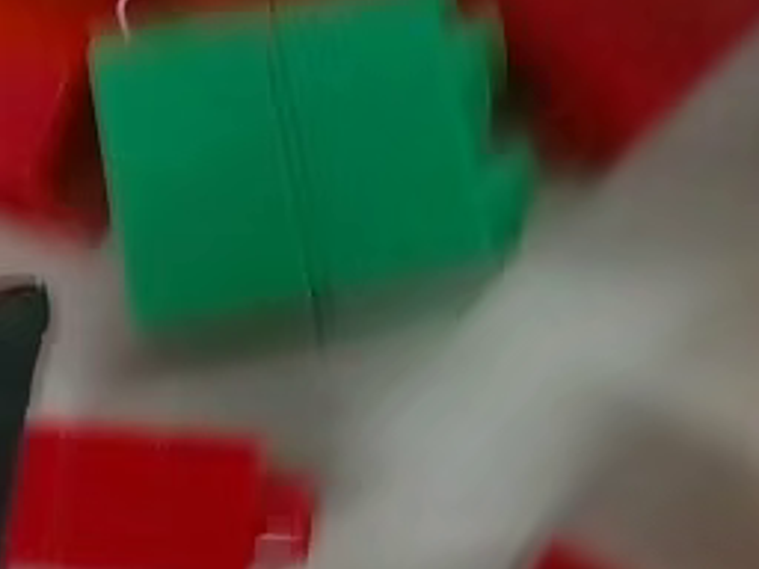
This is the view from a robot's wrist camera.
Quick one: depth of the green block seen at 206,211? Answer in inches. 4.7
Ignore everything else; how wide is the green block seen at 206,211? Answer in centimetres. 1.9
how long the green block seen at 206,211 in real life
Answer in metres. 0.031
